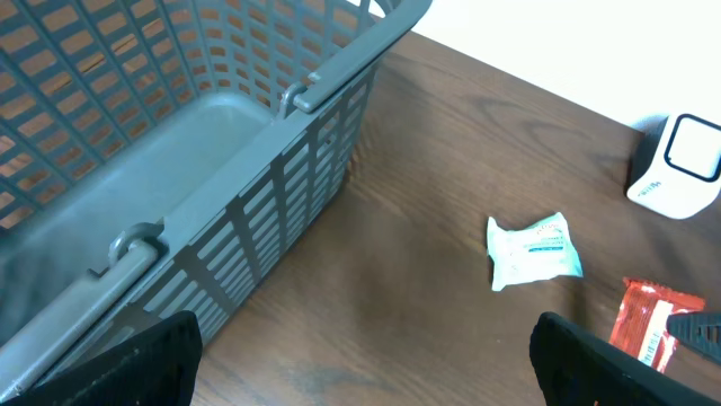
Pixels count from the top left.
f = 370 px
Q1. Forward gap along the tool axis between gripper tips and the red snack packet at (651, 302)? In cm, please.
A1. around 16.1 centimetres

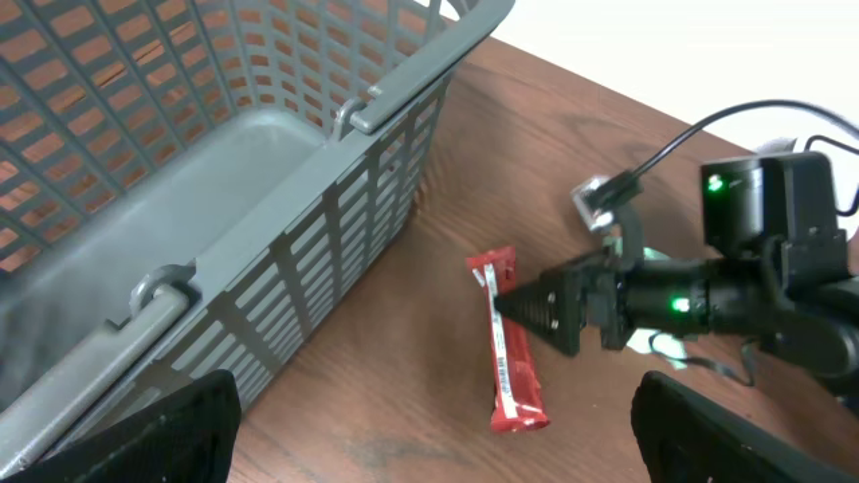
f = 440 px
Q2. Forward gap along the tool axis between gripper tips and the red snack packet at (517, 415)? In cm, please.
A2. around 20.1 centimetres

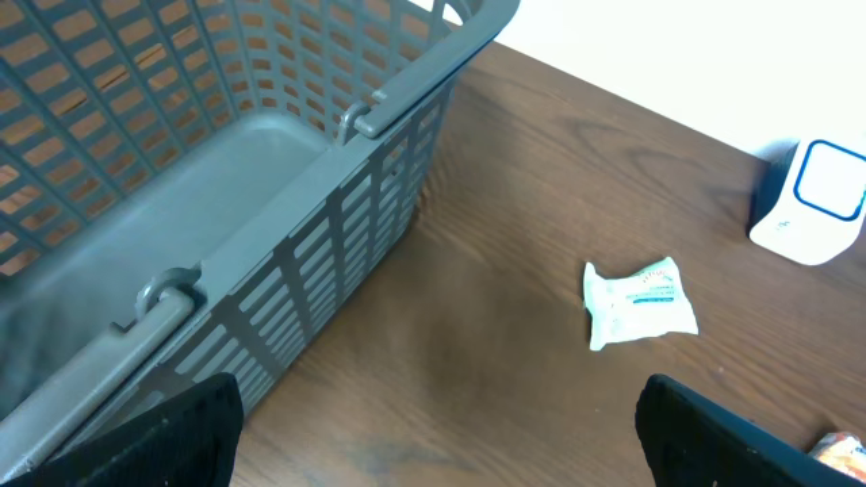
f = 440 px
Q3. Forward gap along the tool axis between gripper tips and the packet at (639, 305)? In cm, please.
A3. around 29.3 centimetres

